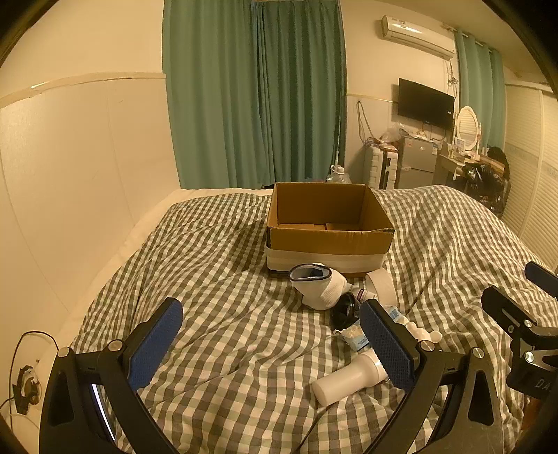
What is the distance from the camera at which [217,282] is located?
1.079ft

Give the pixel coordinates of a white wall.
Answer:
(70, 175)

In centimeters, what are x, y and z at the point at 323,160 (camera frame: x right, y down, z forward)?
(60.1, -89.9, 229.0)

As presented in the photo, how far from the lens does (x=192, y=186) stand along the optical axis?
1136mm

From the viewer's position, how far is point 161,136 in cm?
73.9

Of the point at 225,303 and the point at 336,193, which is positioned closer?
the point at 225,303

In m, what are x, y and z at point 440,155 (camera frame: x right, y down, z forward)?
(1.830, -0.895, 1.635)

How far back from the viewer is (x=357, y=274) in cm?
37.2

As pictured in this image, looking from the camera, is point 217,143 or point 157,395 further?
point 217,143

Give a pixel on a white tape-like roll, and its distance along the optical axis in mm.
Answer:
[382,285], 284 mm

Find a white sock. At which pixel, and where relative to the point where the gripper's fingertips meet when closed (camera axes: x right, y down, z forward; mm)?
[323, 288], offset (78, 38, 174)

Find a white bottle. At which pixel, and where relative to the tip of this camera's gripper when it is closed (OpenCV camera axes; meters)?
(349,379), offset (0.080, 0.107, 0.043)

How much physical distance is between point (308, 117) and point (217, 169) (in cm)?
136.5

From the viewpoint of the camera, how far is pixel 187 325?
22.9 cm

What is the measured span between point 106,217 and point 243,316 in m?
0.568

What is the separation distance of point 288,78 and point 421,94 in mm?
1477

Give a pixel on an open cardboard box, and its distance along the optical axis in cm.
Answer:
(328, 241), 32.9 cm

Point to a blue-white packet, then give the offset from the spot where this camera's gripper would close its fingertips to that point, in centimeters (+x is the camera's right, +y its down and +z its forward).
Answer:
(356, 339), offset (10.3, 8.4, 9.2)

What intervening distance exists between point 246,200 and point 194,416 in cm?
57.5

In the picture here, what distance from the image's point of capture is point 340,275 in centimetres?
34.8

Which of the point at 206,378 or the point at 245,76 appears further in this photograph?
the point at 245,76

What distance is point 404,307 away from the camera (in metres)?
0.310

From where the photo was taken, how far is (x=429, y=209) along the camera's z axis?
0.435m
